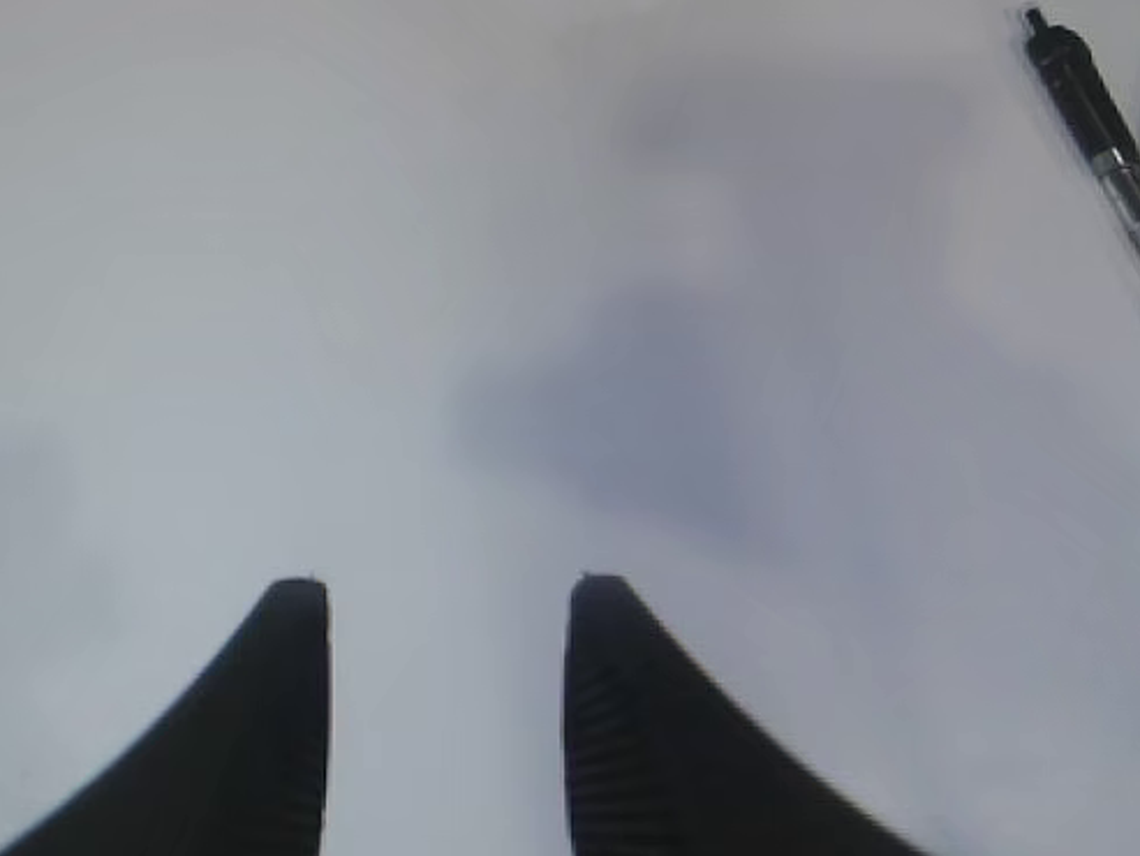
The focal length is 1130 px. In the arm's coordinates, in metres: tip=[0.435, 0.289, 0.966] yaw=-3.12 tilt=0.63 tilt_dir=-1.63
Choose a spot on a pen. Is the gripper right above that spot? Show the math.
Pen: pixel (1101, 121)
Spot straight below the gripper: (399, 662)
Error right in the picture ≈ 0.211 m
Error up in the picture ≈ 0.160 m
Picture right, in the arm's axes = (cos(yaw), sin(yaw)) = (cos(-3.12), sin(-3.12)) = (-1.000, -0.022)
Picture up, in the arm's axes = (-sin(yaw), cos(yaw)) = (0.022, -1.000)
Move = error right * picture right + error up * picture up = 0.211 * (-1.000, -0.022) + 0.160 * (0.022, -1.000) = (-0.207, -0.165) m
Target = tip + move = (0.435, 0.289) + (-0.207, -0.165) = (0.228, 0.124) m
Length of the move = sqrt((-0.207)^2 + (-0.165)^2) = 0.265 m
Lined up (within 0.02 m)? 0.265 >= 0.02, so no
